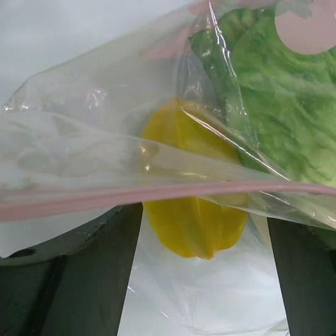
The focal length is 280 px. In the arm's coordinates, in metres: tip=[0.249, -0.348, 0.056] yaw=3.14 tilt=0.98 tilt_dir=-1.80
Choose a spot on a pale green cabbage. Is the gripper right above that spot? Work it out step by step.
Pale green cabbage: at (295, 105)
Going straight down, the gripper lands at: (201, 198)
Gap right in the image ~ 0.043 m
Gap up in the image ~ 0.047 m
Image right, in the arm's axes = (cos(yaw), sin(yaw)) = (cos(3.14), sin(3.14)) = (-1.000, 0.002)
Image up, in the arm's axes = (-sin(yaw), cos(yaw)) = (-0.002, -1.000)
Move = gap right * image right + gap up * image up = 0.043 * (-1.000, 0.002) + 0.047 * (-0.002, -1.000) = (-0.043, -0.047) m
Target = tip + move = (0.249, -0.348) + (-0.043, -0.047) = (0.206, -0.395) m
Distance to move = sqrt((-0.043)**2 + (-0.047)**2) = 0.064 m
Lined up (within 0.02 m)? 0.064 >= 0.02, so no
